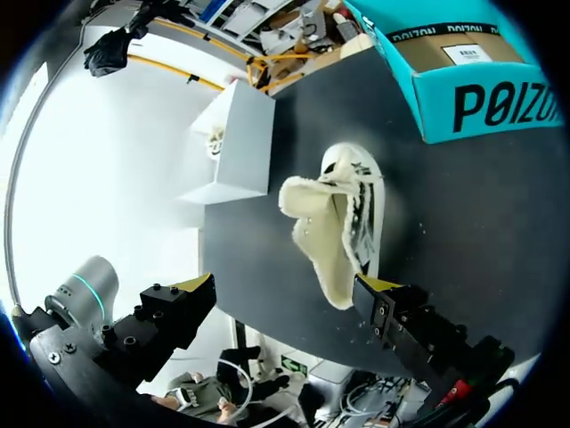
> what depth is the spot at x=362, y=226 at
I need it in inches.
That's 8.9 in.
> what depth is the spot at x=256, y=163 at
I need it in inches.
That's 17.3 in.
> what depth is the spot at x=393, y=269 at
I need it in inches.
That's 9.5 in.
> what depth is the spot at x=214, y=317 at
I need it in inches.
That's 60.4 in.
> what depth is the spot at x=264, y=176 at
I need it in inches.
That's 18.1 in.
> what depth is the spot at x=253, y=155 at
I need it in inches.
That's 17.1 in.
